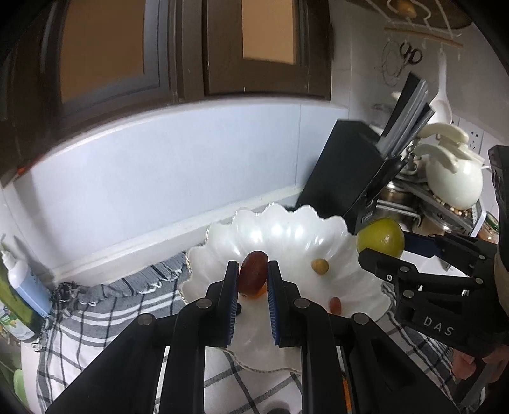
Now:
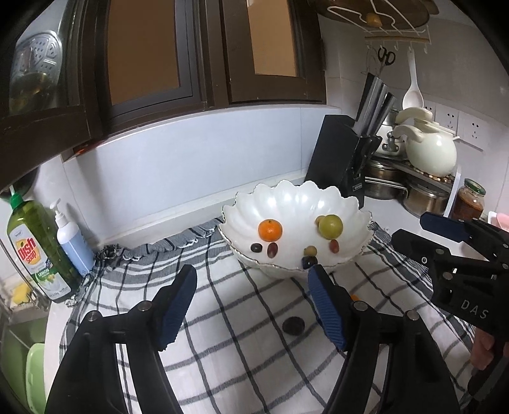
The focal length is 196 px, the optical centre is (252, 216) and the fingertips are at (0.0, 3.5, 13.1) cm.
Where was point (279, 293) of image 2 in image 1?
[261, 374]
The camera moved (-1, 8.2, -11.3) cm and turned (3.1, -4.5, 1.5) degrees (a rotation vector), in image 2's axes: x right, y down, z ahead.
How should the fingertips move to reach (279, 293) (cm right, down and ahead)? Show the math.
Match in image 1: (261, 374)
Lens distortion: too large to triangulate
Estimated depth ≈ 28.6 cm
Right of the camera ≈ 4.2 cm
Down from the camera ≈ 11.9 cm
Offset = (right, down, depth) - fingertips = (4.2, 11.9, 28.6) - (0.0, 3.5, 13.1) = (4.2, 8.4, 15.5) cm
Between the fingers? no
